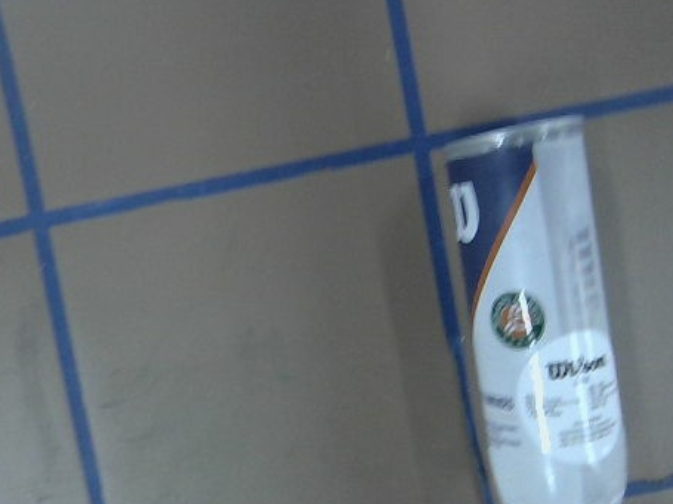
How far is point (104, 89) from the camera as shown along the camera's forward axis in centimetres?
41.3

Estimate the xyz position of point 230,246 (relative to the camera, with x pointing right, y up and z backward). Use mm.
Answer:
(-66, 4, -421)

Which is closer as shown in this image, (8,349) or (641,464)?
(8,349)

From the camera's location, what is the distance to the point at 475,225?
1.243ft

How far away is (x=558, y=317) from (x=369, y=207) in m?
0.129

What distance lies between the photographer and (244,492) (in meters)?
0.425

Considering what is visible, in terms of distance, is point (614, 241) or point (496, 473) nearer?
point (496, 473)

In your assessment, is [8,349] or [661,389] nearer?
[8,349]

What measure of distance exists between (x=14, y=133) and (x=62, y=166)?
35 millimetres

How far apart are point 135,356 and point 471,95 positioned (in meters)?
0.262

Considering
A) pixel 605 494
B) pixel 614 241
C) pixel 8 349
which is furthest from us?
pixel 614 241

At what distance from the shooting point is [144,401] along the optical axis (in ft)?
1.373

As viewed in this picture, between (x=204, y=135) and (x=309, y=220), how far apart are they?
82mm

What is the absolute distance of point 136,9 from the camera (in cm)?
41.4

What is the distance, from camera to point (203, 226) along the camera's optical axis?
41.9 centimetres

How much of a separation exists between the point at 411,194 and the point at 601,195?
117 mm

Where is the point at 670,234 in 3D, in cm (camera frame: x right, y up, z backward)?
(20.7, 1.1, -44.2)

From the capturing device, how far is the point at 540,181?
366mm

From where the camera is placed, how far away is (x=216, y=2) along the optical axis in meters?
0.417

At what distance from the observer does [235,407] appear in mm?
423

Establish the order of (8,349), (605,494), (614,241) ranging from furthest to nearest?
(614,241)
(8,349)
(605,494)

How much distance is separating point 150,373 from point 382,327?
0.148 meters

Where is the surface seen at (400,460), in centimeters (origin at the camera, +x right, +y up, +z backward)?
(4.0, -13.2, -43.3)
